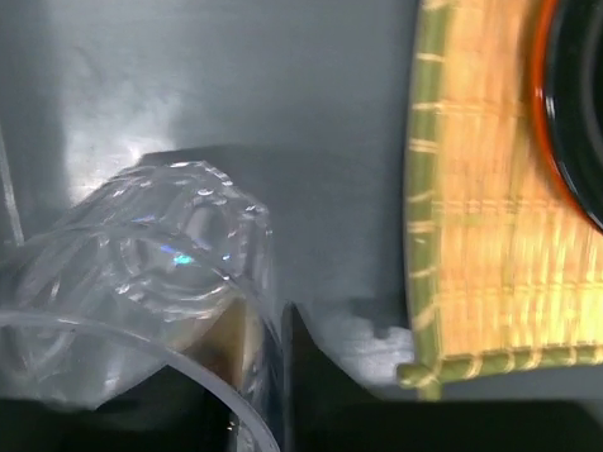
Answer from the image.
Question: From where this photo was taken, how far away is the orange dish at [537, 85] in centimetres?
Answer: 17.6 cm

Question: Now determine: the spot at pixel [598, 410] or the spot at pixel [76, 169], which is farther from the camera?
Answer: The spot at pixel [598, 410]

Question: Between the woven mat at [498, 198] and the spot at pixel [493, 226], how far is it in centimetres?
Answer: 1.1 cm

